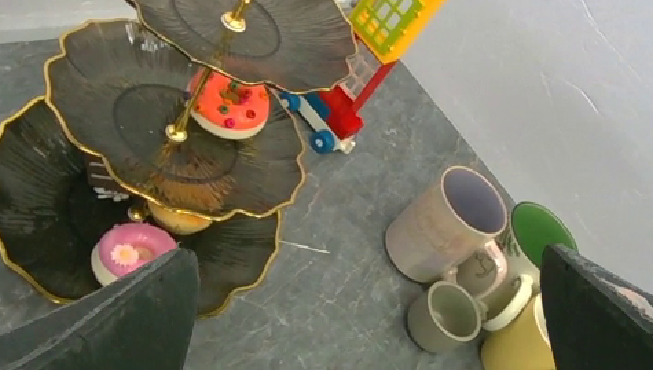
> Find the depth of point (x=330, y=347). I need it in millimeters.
570 millimeters.
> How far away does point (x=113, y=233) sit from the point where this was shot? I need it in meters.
0.492 meters.
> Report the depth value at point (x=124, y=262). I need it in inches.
18.6 inches.
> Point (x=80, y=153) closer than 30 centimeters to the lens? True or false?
False.
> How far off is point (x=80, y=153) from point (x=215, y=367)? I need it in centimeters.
22.0 centimeters.
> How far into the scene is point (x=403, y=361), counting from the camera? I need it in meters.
0.600 meters.
